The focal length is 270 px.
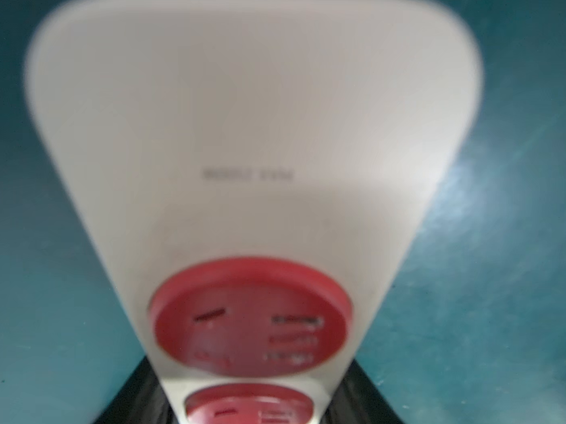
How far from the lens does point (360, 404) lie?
7.0 cm

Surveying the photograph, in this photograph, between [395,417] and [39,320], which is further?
[39,320]

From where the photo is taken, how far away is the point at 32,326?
10.4cm

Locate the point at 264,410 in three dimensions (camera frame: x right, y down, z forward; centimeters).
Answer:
(-0.5, 4.4, 6.8)

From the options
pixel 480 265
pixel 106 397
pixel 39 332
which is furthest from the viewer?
pixel 106 397

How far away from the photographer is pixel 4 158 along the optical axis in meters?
0.06

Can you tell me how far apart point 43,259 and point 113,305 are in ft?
0.09

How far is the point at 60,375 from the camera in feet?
0.44

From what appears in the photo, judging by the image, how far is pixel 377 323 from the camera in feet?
0.35

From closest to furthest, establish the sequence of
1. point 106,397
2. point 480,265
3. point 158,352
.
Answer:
1. point 158,352
2. point 480,265
3. point 106,397

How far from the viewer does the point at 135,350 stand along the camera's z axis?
0.12 meters

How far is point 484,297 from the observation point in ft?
0.32

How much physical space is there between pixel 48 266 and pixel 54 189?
0.112ft

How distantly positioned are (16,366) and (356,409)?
166 millimetres

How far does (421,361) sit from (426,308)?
42mm

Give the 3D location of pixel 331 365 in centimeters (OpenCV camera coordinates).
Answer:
(1.0, 3.2, 6.4)

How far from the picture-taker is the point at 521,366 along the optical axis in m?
0.14

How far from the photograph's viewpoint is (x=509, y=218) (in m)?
0.08

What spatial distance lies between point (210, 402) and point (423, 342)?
9.0 cm

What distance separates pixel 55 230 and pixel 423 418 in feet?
0.70

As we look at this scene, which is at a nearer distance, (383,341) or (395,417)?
(395,417)

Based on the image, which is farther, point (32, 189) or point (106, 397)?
point (106, 397)

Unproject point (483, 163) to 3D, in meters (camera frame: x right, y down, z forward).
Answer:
(0.044, -0.010, 0.065)
